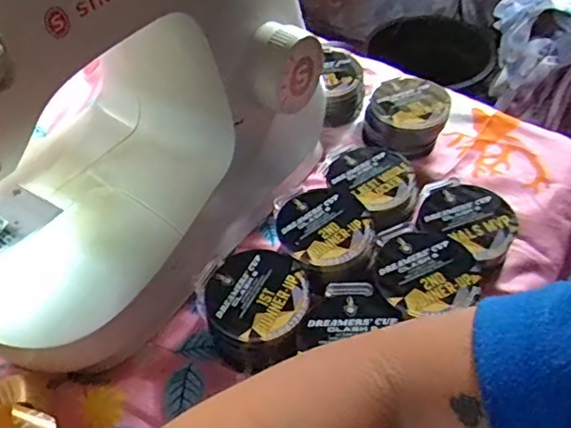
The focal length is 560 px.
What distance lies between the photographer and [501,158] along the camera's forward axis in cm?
53.3

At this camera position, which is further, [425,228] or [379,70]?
[379,70]

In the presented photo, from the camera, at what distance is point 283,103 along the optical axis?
430 mm

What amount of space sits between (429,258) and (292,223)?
10.8 cm

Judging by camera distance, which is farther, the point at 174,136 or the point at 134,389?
the point at 174,136

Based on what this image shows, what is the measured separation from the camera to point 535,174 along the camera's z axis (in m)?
0.51

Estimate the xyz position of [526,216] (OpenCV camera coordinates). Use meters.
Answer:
(0.208, 0.002, 0.489)

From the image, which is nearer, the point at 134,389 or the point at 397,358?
the point at 397,358

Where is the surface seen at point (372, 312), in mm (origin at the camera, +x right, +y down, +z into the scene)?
(60, 68, 390)

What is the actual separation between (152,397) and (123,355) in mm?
51

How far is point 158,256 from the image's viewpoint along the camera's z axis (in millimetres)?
395

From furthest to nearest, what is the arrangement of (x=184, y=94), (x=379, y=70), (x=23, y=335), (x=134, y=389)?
(x=379, y=70), (x=184, y=94), (x=134, y=389), (x=23, y=335)

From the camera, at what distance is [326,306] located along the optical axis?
395 mm

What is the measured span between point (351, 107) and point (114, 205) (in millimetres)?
285

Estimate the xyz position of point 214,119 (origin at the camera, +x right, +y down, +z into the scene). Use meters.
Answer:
(-0.055, -0.073, 0.431)

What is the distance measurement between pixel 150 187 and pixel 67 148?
0.09 meters

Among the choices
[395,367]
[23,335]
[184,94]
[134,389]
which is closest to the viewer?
[395,367]

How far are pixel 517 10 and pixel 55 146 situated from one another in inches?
34.19

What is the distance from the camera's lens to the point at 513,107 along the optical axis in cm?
108.9

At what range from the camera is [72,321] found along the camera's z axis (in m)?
0.36

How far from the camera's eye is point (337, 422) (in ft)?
0.59

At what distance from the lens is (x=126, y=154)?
0.44 meters

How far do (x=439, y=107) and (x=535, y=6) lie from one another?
581mm
